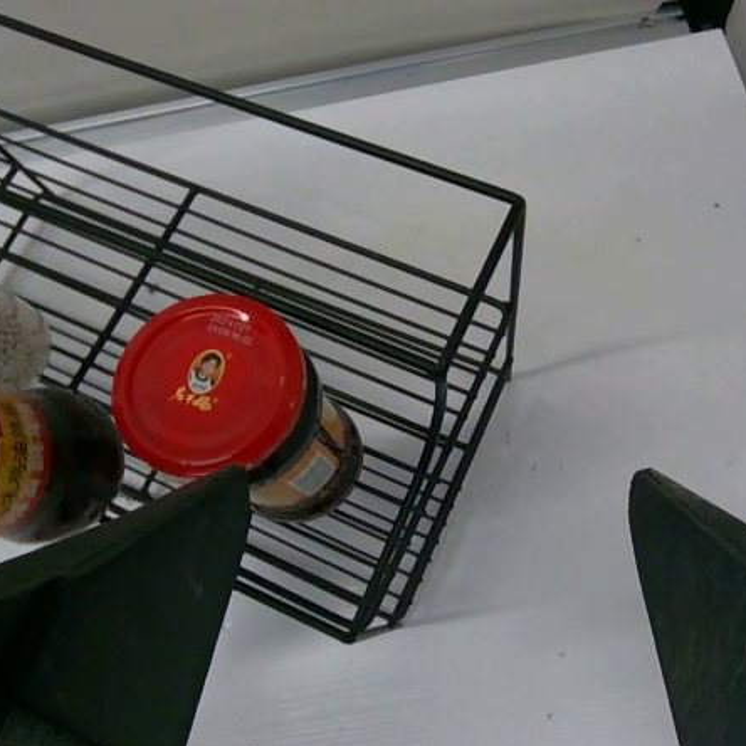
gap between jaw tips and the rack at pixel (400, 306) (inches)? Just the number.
15.4
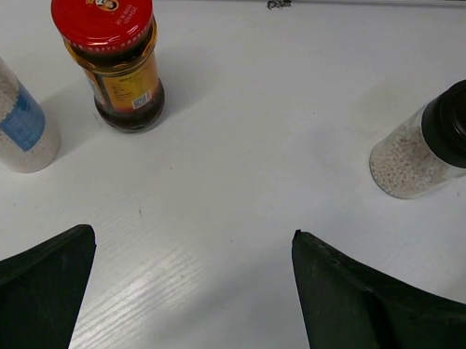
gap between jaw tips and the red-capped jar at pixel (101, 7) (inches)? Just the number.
6.8
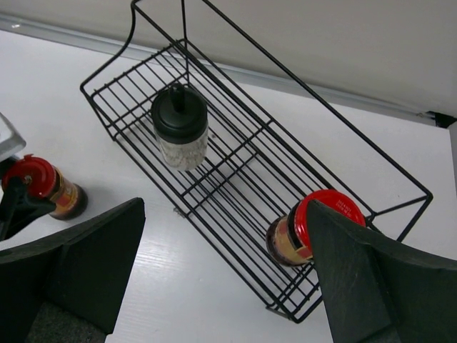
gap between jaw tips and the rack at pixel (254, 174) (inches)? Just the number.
16.1
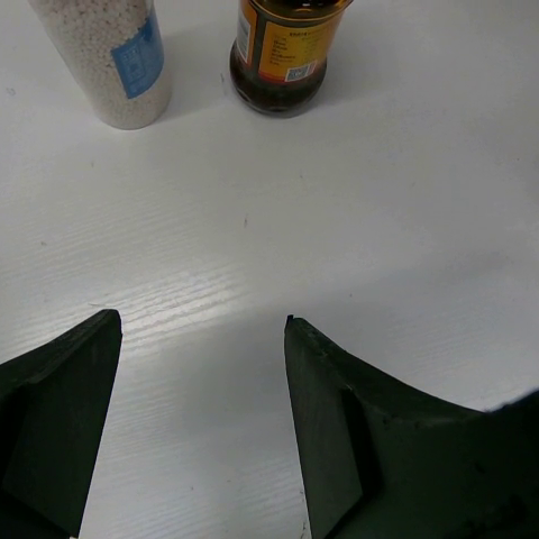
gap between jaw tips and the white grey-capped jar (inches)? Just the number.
6.2
